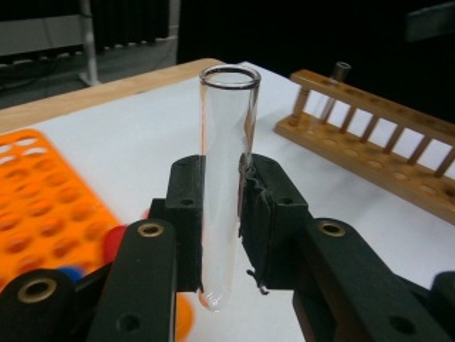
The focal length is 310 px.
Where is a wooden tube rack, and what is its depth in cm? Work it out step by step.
Pixel: (447, 197)
Edges: (371, 181), (400, 104)
Apparent span = √((400 - 371)² + (181 - 104)²) = 82 px
Real span ≈ 9.2 cm
Distance = focal length · real span / apparent span = 310 · 9.2 / 82 = 34.8 cm
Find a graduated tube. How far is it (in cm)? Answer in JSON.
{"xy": [229, 81], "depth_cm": 6.8}
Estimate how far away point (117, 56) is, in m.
2.26
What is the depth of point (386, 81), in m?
0.91
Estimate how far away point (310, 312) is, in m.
0.07
